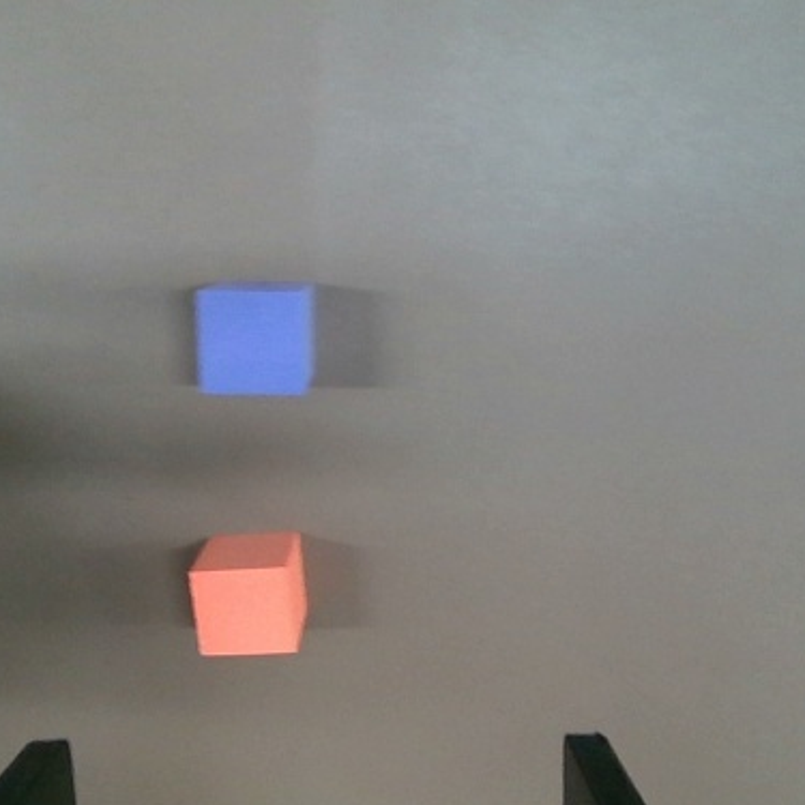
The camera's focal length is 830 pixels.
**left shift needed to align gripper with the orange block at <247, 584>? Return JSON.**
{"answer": true}

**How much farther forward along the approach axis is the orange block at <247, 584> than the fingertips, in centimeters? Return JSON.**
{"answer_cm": 35.7}

